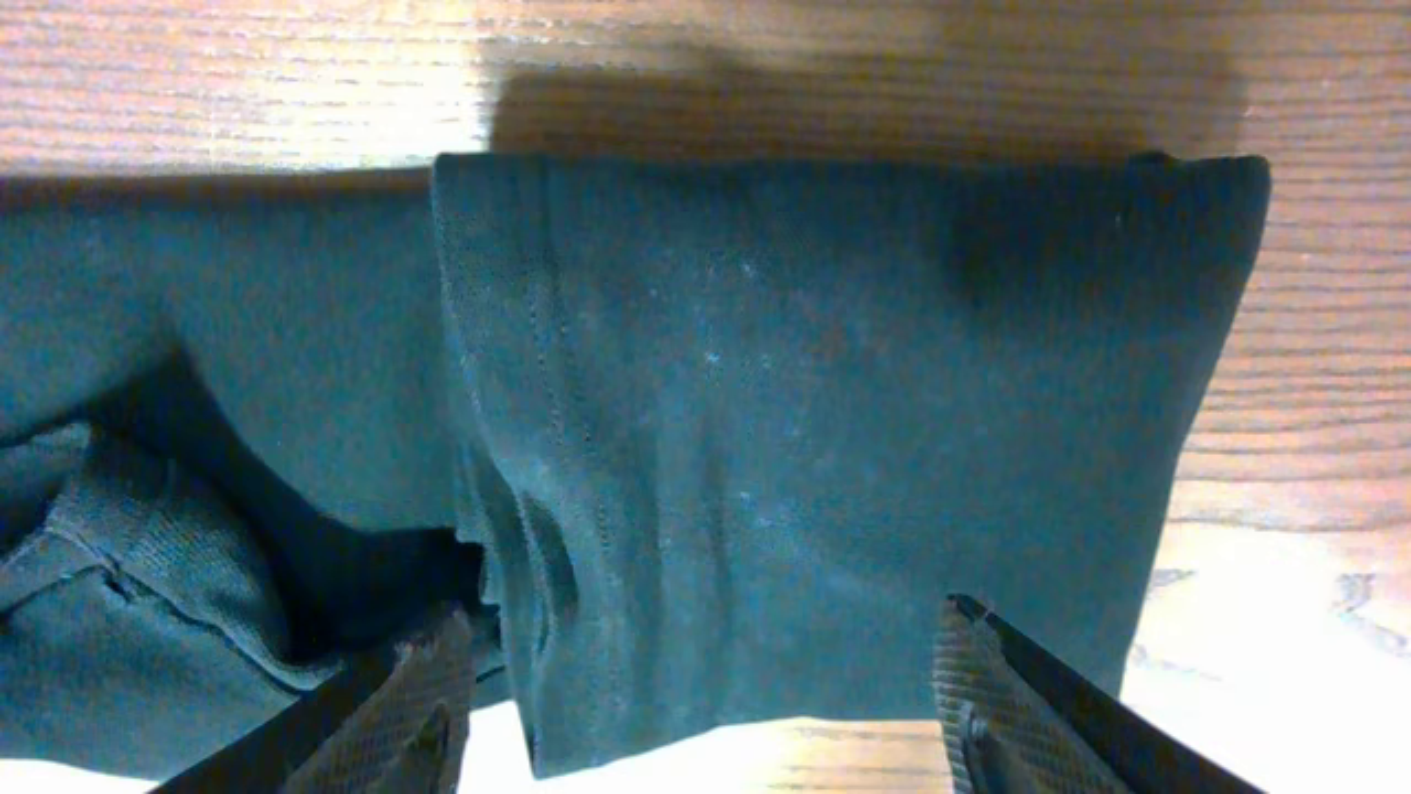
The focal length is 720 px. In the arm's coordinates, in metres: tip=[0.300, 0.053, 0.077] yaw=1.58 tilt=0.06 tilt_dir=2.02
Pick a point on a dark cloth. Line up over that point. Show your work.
Dark cloth: pixel (781, 395)
Where the gripper would land: (683, 444)
Offset right in the picture ≈ 0.020 m
Offset up in the picture ≈ 0.012 m
Picture right, in the arm's axes = (cos(yaw), sin(yaw)) = (cos(1.58), sin(1.58)) = (-0.009, 1.000)
Picture up, in the arm's axes = (-sin(yaw), cos(yaw)) = (-1.000, -0.009)
Move = offset right * picture right + offset up * picture up = 0.020 * (-0.009, 1.000) + 0.012 * (-1.000, -0.009) = (-0.012, 0.020) m
Target = tip + move = (0.300, 0.053) + (-0.012, 0.020) = (0.288, 0.073) m
Length of the move = sqrt((-0.012)^2 + 0.020^2) = 0.023 m
Lined up already (within 0.02 m)? 0.023 >= 0.02, so no
